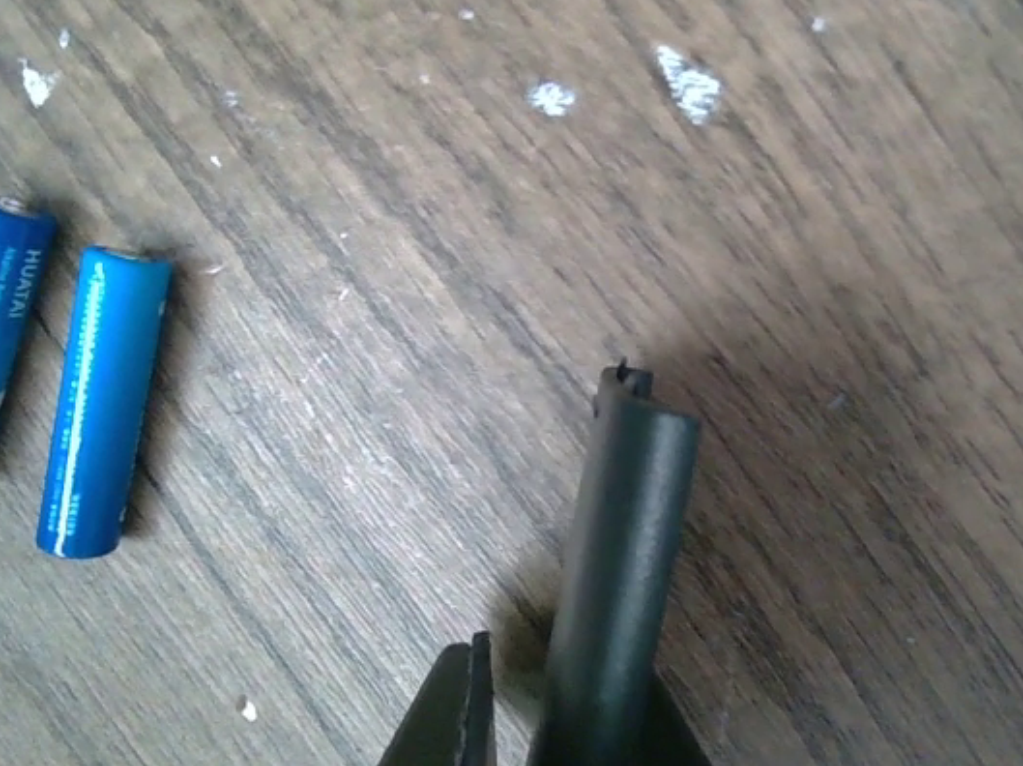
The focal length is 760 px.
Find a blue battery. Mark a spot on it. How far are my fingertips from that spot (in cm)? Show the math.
Where the fingertips would meet: pixel (583, 690), depth ≈ 9.5 cm
Blue battery: pixel (120, 291), depth ≈ 9.7 cm
Forward = object depth - fingertip depth = 9.7 - 9.5 = 0.2 cm
Right of the fingertips ≈ -6.0 cm
Down from the fingertips ≈ -5.1 cm
Straight-line distance = √(forward² + right² + down²) = √(0.2² + (-6.0)² + (-5.1)²) = 7.9 cm
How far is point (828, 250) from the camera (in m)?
0.09
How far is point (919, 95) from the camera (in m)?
0.09
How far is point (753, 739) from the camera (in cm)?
9.9
